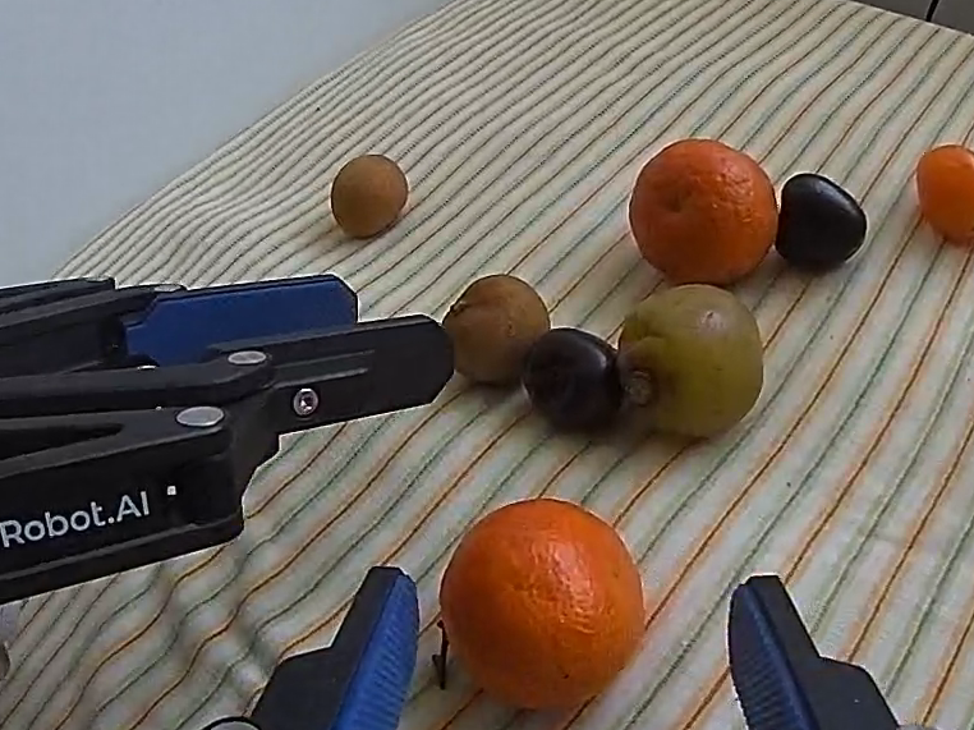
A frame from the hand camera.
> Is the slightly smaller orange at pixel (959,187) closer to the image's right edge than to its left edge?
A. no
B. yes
B. yes
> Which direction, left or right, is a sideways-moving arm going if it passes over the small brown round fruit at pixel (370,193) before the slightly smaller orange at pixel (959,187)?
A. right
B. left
A. right
